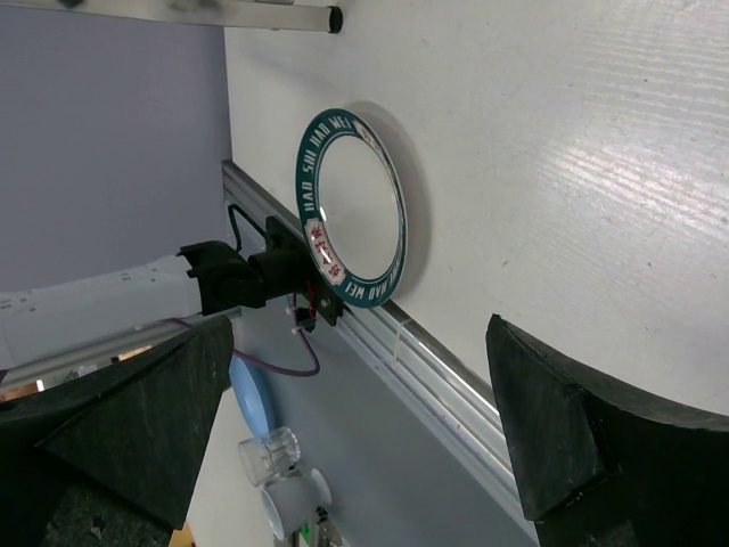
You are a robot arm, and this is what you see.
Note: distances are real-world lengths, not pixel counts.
Query: Straight-line distance, the spot at 444,34 to the spot at 346,463? Reply in plain English.
Result: Taking depth into account, the spot at 444,34 and the spot at 346,463 are 0.584 m apart.
Query: Where along the depth axis is the spot at 444,34, counting from the camera? Reply in plain English.
Result: From where the picture was taken, the spot at 444,34 is about 0.321 m away.
Query: The spot at 496,269 is how far from the camera? Reply in plain English.
Result: Relative to the camera, the spot at 496,269 sits at a depth of 0.337 m.
Query: Please tell me whether the spot at 638,475 or the spot at 518,237 is farther from the camera. Reply in plain English.
Result: Out of the spot at 638,475 and the spot at 518,237, the one further from the camera is the spot at 518,237.
Query: What distance separates the spot at 669,225 from the camera? Reply in plain English.
Result: From where the picture was taken, the spot at 669,225 is about 0.231 m away.
Query: If I'm looking through this camera, how far away is the spot at 346,463? Reply in plain English.
Result: The spot at 346,463 lies at roughly 0.670 m from the camera.
